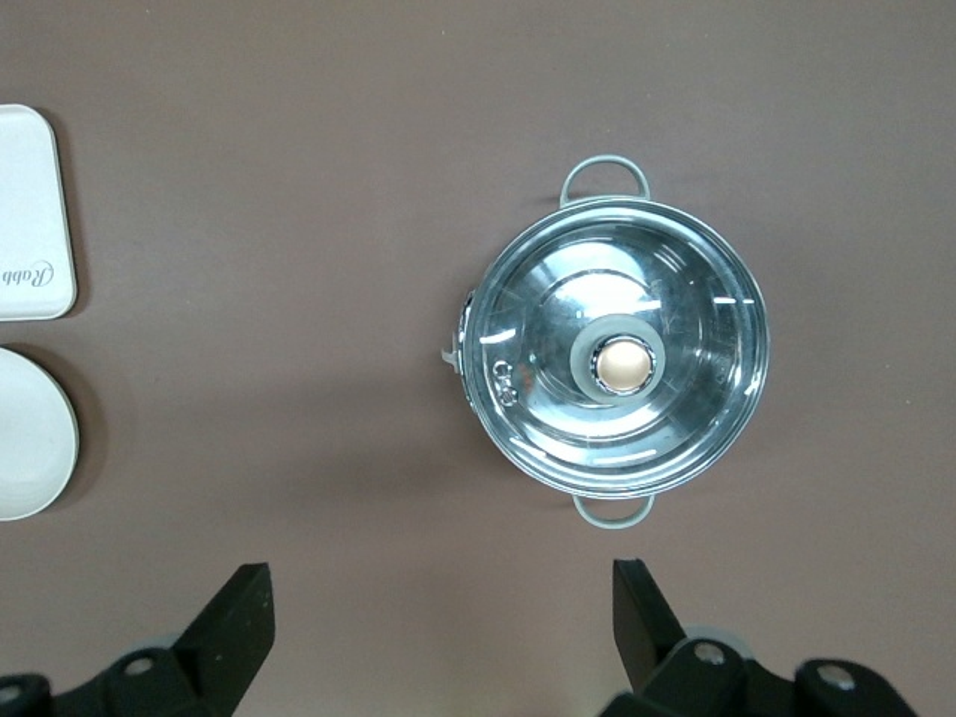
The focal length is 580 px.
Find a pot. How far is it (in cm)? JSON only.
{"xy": [608, 354], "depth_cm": 40.5}
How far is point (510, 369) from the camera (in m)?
0.51
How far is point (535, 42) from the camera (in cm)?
55.2
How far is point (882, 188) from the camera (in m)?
0.55
